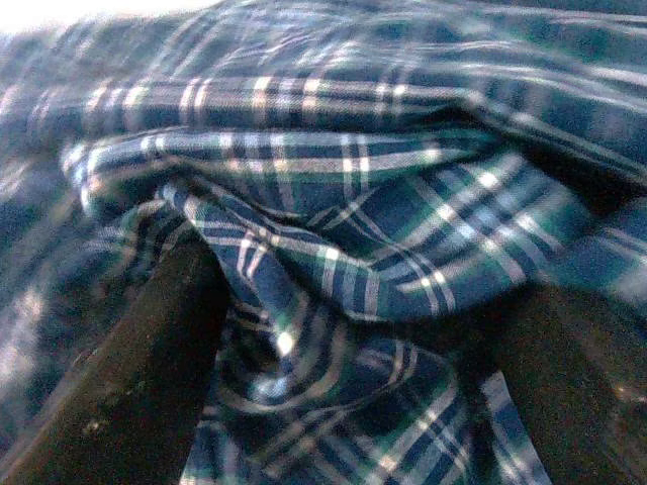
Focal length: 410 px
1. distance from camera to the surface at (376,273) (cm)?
Somewhere near 7 cm.
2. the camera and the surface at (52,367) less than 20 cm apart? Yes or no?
Yes.
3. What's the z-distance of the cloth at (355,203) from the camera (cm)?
The depth is 7 cm.
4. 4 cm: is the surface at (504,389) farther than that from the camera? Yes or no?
Yes.
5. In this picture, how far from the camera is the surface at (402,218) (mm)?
72 mm or so.
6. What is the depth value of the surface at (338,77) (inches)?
Its depth is about 3 in.
